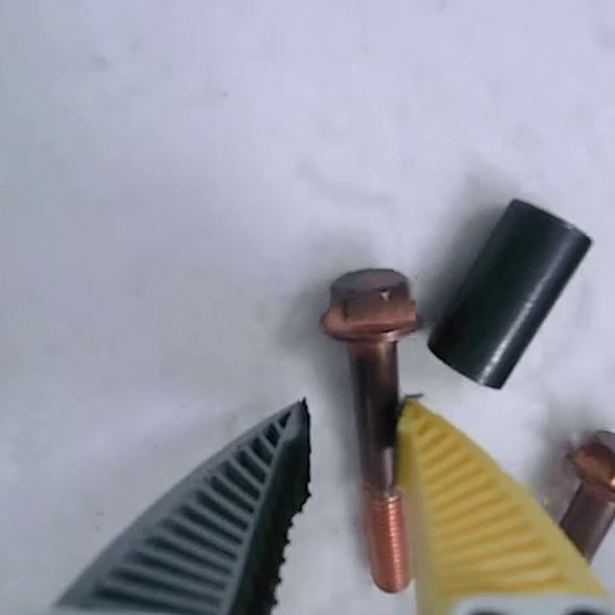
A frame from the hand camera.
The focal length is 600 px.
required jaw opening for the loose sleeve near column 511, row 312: 2.0 cm
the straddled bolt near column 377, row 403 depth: 13.7 cm
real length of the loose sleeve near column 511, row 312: 3.9 cm
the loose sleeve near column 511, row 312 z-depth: 13.2 cm
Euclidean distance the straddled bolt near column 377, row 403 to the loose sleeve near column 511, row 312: 3.6 cm
